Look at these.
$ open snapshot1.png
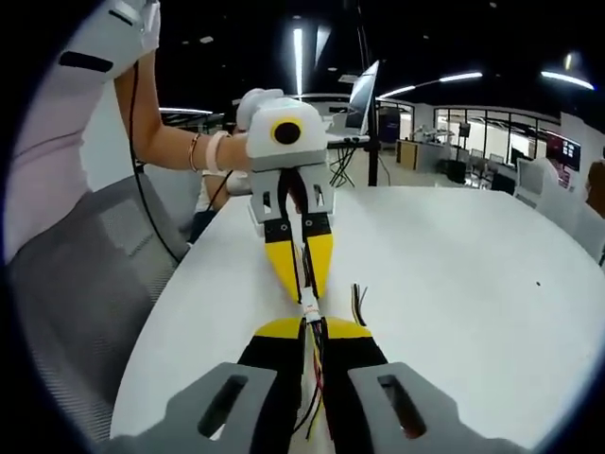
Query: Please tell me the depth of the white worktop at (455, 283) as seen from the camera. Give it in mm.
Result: 208
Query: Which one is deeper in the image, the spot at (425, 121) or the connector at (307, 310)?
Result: spot at (425, 121)
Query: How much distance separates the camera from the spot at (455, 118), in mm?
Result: 4187
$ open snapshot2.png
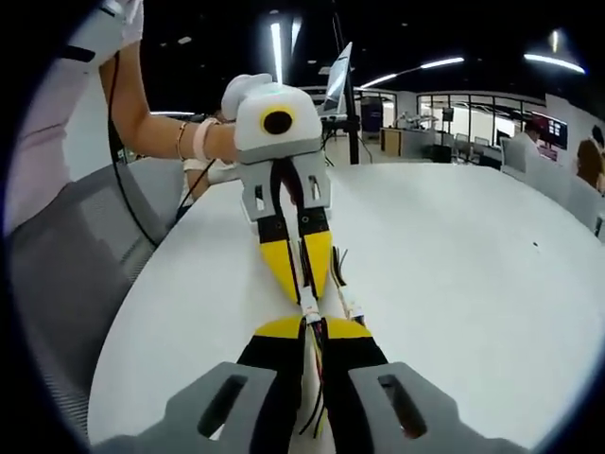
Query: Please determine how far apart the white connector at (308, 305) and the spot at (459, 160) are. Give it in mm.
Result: 5569
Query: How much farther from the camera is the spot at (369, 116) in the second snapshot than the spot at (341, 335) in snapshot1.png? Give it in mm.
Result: 4955
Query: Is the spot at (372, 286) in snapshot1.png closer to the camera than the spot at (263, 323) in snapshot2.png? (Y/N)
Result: N
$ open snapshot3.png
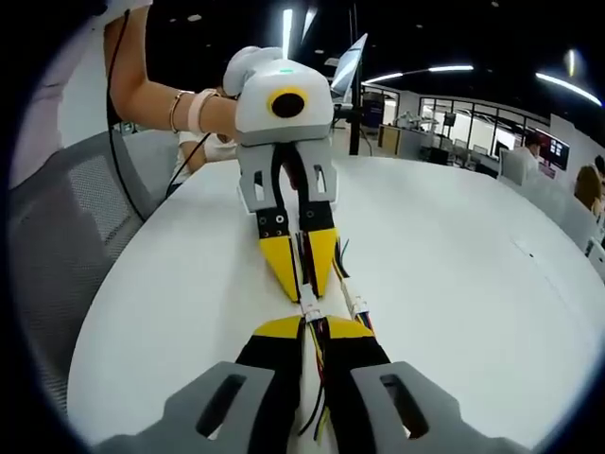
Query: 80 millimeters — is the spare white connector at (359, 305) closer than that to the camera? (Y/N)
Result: N
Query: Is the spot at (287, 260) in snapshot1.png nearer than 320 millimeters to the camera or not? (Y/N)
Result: Y
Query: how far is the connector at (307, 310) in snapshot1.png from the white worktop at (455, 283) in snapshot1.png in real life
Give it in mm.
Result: 210
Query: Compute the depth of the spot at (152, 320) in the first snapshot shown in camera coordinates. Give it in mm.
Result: 171
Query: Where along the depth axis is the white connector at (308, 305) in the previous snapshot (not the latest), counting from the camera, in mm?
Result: 134
